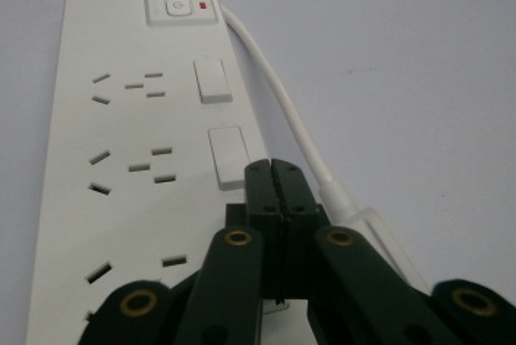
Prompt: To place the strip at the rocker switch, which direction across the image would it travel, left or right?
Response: right

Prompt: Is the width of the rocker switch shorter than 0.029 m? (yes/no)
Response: yes

